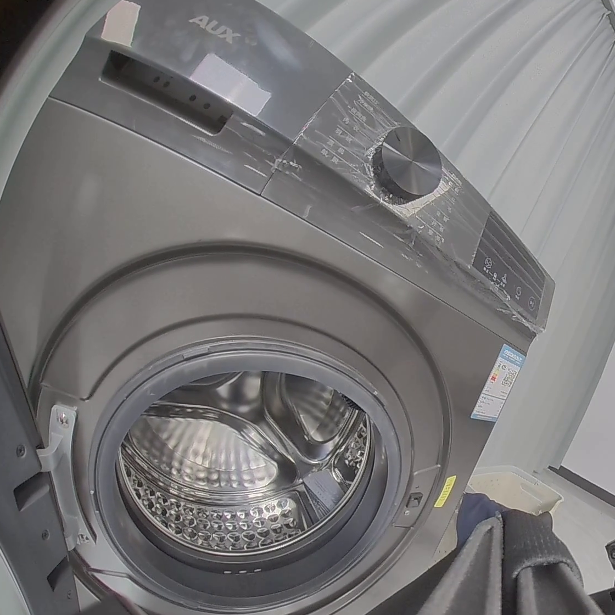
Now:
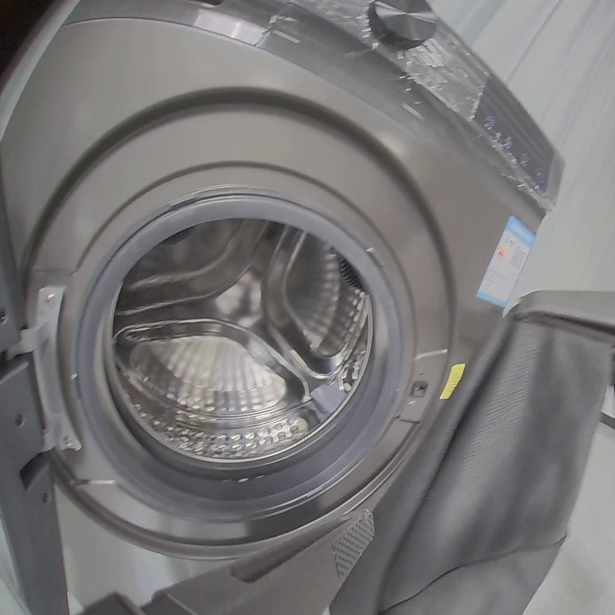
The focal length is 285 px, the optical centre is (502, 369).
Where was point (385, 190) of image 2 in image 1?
[390, 336]
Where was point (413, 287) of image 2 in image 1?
[412, 416]
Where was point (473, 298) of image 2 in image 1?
[466, 421]
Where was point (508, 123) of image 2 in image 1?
[504, 260]
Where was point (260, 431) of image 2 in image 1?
[252, 510]
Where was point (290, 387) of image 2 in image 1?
[282, 470]
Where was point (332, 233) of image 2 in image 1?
[339, 381]
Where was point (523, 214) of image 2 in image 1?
[515, 339]
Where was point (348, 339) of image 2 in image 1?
[341, 428]
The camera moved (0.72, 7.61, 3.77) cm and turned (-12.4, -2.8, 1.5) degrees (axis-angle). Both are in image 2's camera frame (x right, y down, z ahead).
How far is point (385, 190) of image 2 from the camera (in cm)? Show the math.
Match in image 1: (390, 336)
Lens distortion: too large to triangulate
Depth by eye ≈ 22.0 cm
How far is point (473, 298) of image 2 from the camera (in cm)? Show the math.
Match in image 1: (466, 421)
Lens distortion: small
Without the rotation = (466, 421) rotated by (12.4, 2.8, -1.5) degrees = (481, 359)
Parallax in y = 359 - 298 = 61 px
Pixels from centre = 359 - 369 = -10 px
Depth = (focal length * move down - pixels from centre * move ahead) / parallax = (285 * 7.61 - (-10) * 3.77) / 61 = (2168.85 - (-37.7)) / 61 = 2206.55 / 61 = 36.2 cm
